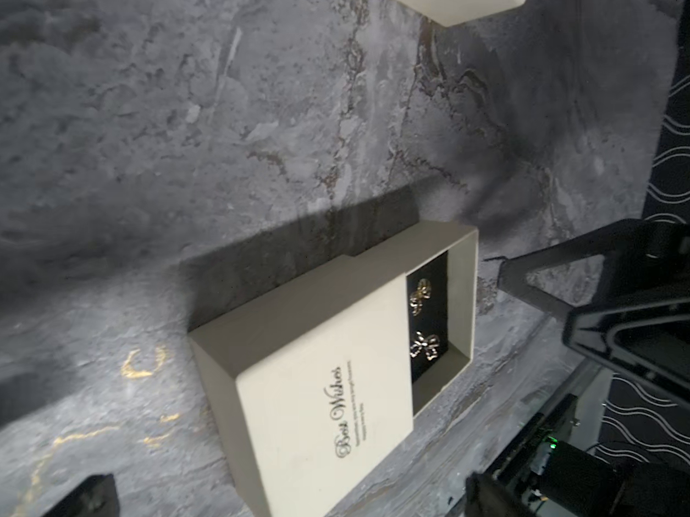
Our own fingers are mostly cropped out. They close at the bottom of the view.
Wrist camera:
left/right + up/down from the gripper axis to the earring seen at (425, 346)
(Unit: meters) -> It's 0.070 meters right and 0.023 meters down in the gripper's frame.
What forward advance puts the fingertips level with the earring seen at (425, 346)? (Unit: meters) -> Roughly 0.096 meters.
